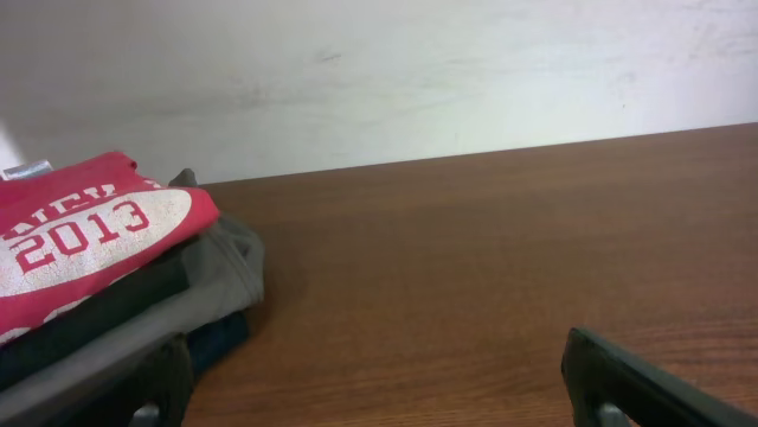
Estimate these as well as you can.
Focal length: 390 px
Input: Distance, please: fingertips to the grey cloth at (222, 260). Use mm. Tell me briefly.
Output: 267 mm in a straight line.
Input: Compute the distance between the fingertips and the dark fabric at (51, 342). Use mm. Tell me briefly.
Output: 265 mm from the fingertips.
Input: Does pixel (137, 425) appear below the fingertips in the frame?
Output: Yes.
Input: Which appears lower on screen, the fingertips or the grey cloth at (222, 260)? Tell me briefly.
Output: In the picture, the fingertips appear lower than the grey cloth at (222, 260).
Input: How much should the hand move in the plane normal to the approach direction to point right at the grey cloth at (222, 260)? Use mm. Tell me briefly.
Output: You'd move 135 mm left and 107 mm down.
